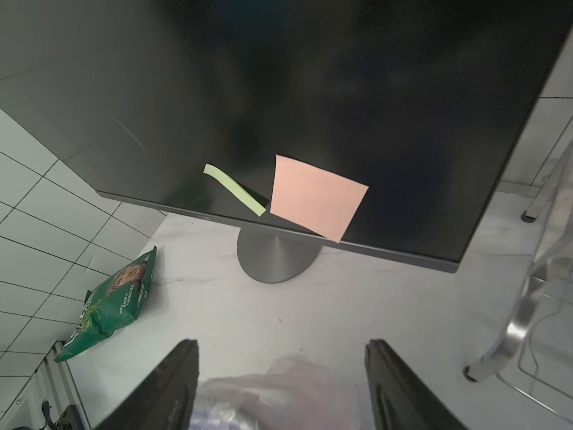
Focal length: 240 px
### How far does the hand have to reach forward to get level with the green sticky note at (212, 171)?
0.186 m

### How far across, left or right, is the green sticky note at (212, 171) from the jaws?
Left: 0.078 m

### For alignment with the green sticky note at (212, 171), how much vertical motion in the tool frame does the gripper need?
Up: 0.013 m

